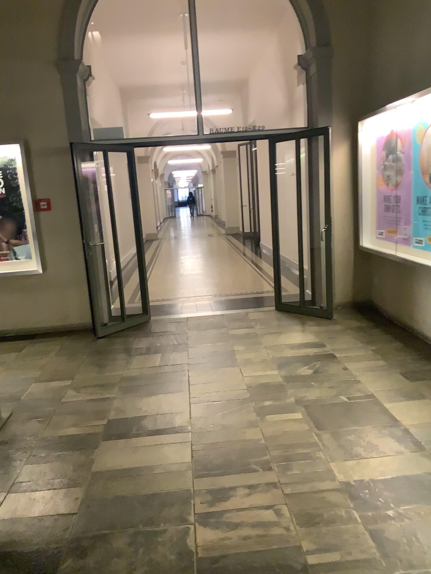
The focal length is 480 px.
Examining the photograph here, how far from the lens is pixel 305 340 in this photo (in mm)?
4793

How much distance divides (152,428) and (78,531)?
989 millimetres

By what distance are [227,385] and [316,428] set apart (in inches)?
37.6

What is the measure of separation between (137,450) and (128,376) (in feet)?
4.12

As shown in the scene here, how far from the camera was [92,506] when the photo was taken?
2418 millimetres

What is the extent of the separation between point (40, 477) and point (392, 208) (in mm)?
3930

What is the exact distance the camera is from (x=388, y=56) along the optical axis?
4.57 m

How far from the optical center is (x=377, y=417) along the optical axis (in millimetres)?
3129

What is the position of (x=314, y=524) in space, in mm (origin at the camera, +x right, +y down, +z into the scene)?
(455, 1115, 2178)

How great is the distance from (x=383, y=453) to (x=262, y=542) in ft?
3.23

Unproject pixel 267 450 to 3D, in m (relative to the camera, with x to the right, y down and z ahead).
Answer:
(0.31, 1.01, 2.82)

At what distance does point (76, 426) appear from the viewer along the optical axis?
3.28 m

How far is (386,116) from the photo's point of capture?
15.0 feet

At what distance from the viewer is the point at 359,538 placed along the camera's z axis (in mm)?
2082

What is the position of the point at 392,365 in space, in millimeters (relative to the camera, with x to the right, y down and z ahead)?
(1485, 707, 3975)

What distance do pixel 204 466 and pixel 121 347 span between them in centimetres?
242

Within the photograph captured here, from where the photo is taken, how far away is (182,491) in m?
2.50

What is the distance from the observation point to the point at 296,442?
114 inches
